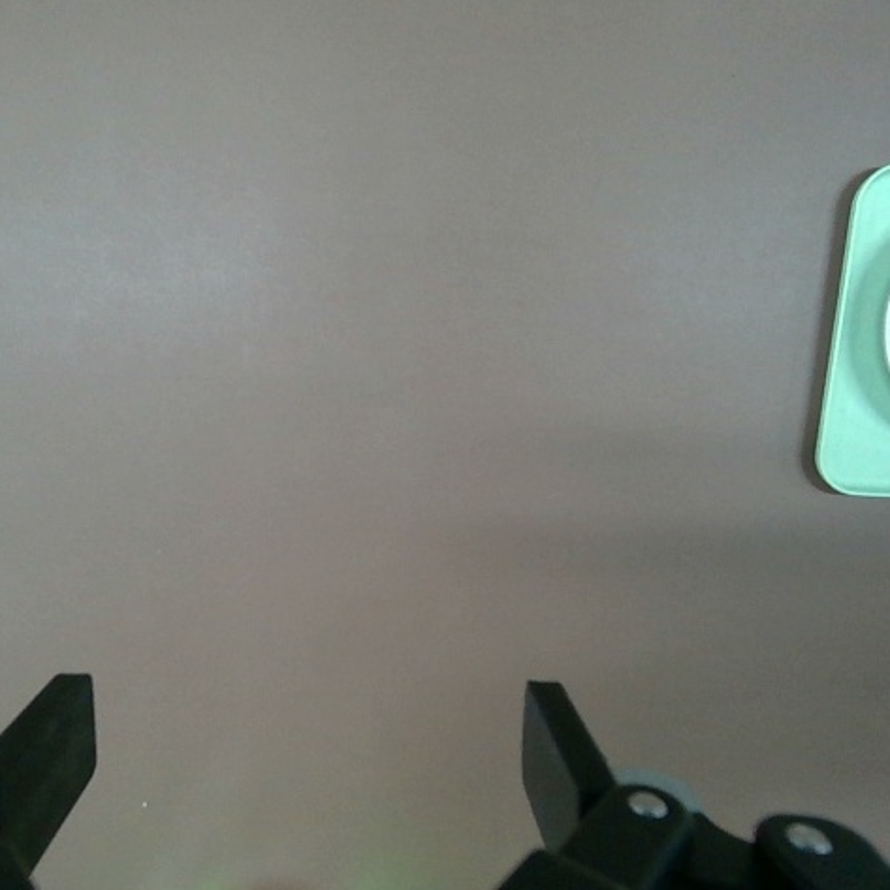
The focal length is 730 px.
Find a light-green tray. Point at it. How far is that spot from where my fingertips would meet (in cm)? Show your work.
Where the fingertips would meet: at (310, 722), depth ~ 16.4 cm
Light-green tray: at (879, 452), depth ~ 60.1 cm
Ahead = object depth - fingertip depth = 60.1 - 16.4 = 43.7 cm
Right of the fingertips ~ 44.6 cm
Down from the fingertips ~ -5.7 cm
Straight-line distance = sqrt(ahead**2 + right**2 + down**2) = sqrt(43.7**2 + 44.6**2 + (-5.7)**2) = 62.7 cm
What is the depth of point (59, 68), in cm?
58.4
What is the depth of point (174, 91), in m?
0.58
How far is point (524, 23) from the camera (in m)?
0.57
